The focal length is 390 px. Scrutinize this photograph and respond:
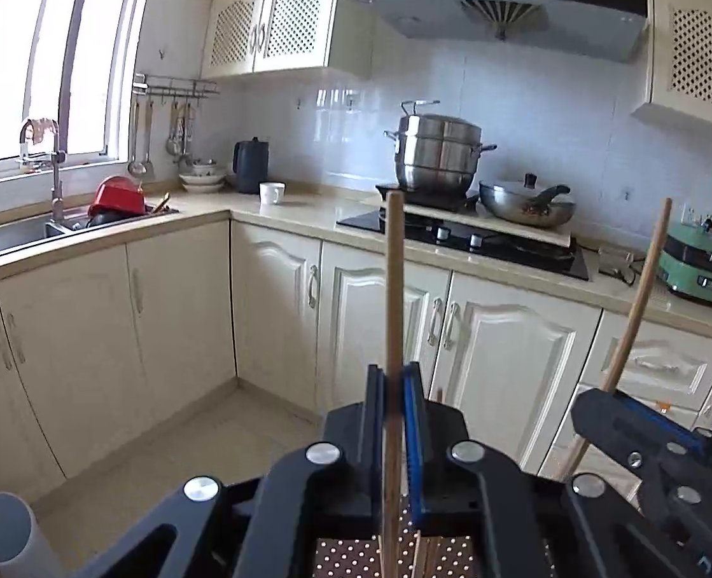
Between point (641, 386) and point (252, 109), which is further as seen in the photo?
point (252, 109)

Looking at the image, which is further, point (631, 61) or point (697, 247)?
point (631, 61)

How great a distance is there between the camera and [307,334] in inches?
52.36

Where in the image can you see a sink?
(13, 237)

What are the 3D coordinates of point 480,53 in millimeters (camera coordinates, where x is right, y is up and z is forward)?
(467, 921, 1276)

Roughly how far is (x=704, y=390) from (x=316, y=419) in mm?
1325

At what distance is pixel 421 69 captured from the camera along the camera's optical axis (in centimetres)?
141.4

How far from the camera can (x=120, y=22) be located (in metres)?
1.192

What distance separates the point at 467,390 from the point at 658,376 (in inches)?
21.80

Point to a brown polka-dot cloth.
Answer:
[344, 571]

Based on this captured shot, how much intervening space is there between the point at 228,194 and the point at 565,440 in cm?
155.7

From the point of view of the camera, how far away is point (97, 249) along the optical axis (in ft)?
2.992

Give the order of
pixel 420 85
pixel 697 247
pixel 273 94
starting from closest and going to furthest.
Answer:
1. pixel 697 247
2. pixel 420 85
3. pixel 273 94

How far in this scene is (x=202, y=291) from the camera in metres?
1.319

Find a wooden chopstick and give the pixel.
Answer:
[393, 285]

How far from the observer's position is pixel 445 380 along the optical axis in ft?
3.641

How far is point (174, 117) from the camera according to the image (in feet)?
5.123

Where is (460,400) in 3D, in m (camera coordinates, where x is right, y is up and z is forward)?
(0.305, -0.335, 1.105)

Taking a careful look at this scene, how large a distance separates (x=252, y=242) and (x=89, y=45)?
3.860 feet

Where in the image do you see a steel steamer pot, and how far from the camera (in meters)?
(439, 151), 1.139 meters

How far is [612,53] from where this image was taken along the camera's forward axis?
0.957 meters

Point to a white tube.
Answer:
(7, 542)
